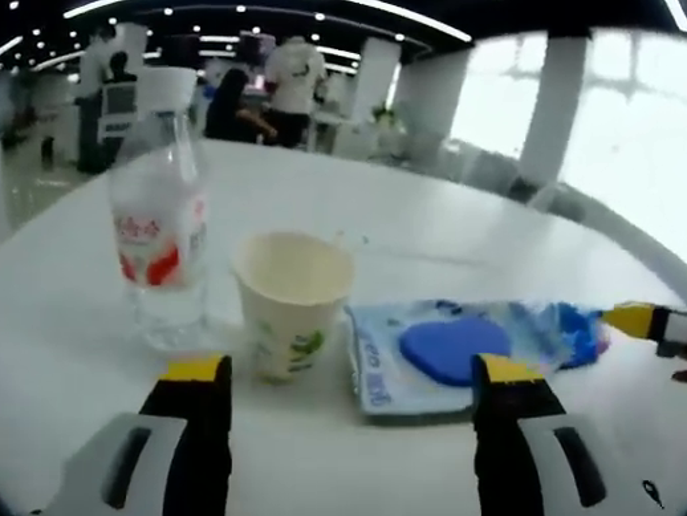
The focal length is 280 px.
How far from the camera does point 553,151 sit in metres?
2.040

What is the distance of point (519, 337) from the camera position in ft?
0.759

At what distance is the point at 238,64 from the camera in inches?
89.82

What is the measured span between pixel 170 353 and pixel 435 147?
286.3cm

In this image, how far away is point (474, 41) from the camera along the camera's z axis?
3051 millimetres

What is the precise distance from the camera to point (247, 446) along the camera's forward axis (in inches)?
4.86

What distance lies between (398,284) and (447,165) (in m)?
2.633

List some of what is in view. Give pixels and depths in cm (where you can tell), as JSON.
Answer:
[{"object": "white table", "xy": [33, 326]}, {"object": "clear water bottle", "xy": [159, 240]}, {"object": "paper cup", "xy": [292, 303], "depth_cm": 12.8}, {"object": "bright blue packet", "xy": [572, 329], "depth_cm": 24.9}]

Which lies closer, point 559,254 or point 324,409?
point 324,409

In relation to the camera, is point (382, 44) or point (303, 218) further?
point (382, 44)

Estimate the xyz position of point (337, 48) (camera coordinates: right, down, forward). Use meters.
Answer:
(-0.141, -4.072, 4.400)

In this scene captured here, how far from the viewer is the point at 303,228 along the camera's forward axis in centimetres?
37.0

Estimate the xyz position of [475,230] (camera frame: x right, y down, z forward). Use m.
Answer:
(0.274, -0.055, 0.538)

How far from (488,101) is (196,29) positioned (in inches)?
201.48

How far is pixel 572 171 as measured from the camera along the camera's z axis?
1881 millimetres

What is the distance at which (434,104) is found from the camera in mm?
4216

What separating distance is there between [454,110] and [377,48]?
6.737ft

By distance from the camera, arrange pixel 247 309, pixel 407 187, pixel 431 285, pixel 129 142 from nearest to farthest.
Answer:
pixel 129 142, pixel 247 309, pixel 431 285, pixel 407 187
